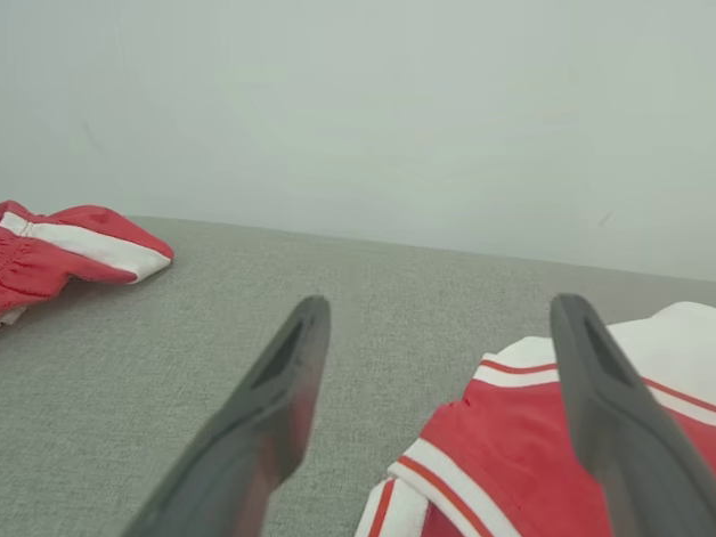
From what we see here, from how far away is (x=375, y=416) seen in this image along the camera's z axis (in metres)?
0.281

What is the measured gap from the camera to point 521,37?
58.3 centimetres

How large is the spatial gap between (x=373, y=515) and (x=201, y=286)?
0.794ft

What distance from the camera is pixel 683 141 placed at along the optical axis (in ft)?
1.977

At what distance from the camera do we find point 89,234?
1.245 ft

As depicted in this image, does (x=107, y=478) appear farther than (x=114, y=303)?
No

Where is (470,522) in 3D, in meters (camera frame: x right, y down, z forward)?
(0.039, 0.089, 0.185)

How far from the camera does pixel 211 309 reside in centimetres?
36.9

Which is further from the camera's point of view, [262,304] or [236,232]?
[236,232]

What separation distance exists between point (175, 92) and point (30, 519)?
511 mm

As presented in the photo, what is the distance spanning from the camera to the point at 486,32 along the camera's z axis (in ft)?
1.920

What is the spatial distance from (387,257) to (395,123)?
8.91 inches

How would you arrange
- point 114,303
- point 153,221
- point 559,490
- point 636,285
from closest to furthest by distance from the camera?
point 559,490, point 114,303, point 636,285, point 153,221

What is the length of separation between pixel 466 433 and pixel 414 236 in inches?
18.88

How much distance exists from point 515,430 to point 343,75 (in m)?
0.495

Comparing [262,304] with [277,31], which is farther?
[277,31]

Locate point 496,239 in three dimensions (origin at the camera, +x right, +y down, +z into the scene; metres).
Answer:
(0.171, -0.035, 0.670)

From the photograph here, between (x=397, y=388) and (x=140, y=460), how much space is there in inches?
5.04

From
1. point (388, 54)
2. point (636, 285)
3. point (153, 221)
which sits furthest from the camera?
point (388, 54)

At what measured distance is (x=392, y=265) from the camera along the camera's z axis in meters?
0.446

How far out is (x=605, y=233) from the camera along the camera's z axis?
2.140 ft

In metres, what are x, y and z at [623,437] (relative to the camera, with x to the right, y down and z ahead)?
(0.037, 0.023, 0.071)

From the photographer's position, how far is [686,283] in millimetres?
482
